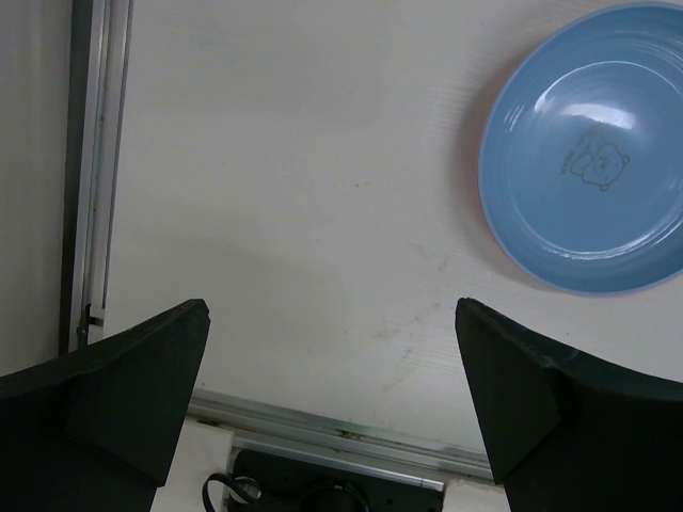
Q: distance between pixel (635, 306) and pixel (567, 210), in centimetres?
approximately 10.6 cm
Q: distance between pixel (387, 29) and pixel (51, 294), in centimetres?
approximately 39.8 cm
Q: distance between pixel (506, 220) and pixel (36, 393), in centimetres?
approximately 30.4 cm
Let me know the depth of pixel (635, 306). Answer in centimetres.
approximately 34.2 cm
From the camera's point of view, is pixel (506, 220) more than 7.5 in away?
yes
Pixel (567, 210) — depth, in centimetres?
approximately 31.8 cm
